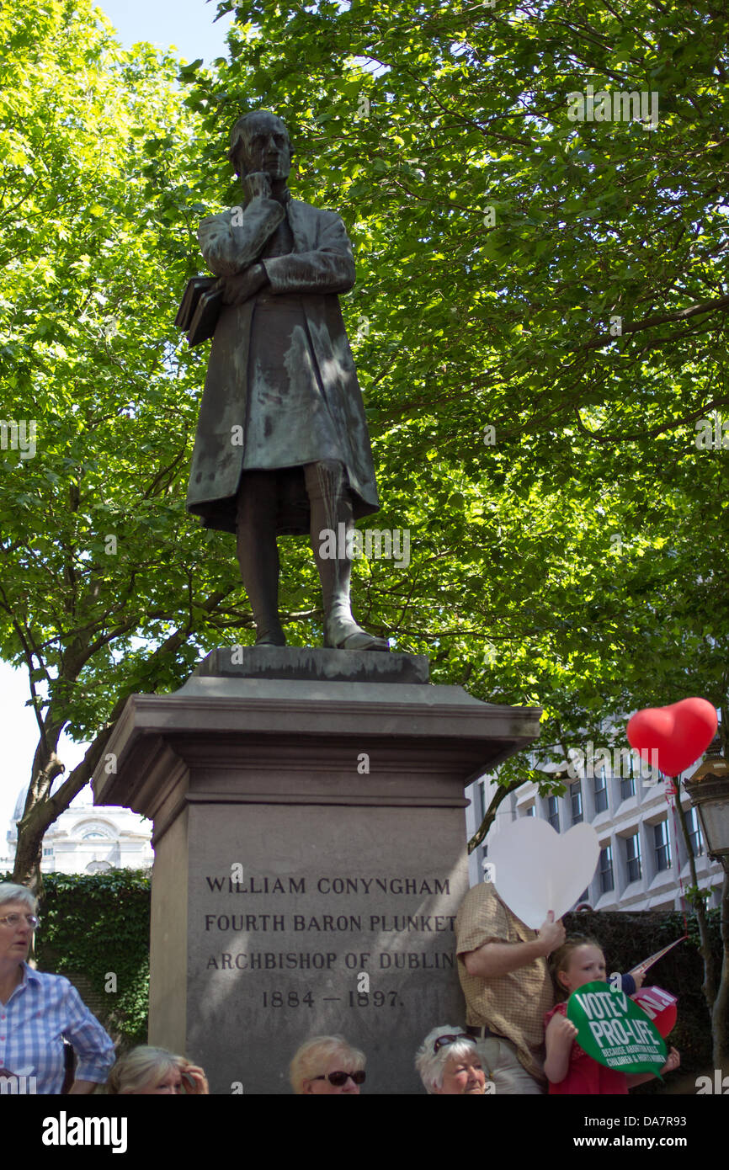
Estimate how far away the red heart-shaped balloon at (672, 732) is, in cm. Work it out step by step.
Endpoints: (626, 729), (717, 729)
Actual size ≈ 34.3 cm
Size in the image = 717 − 626 = 91 px
Focal length ≈ 1370 px
Depth = focal length × actual size ÷ size in the image = 1370 × 34.3 ÷ 91 = 516.4 cm
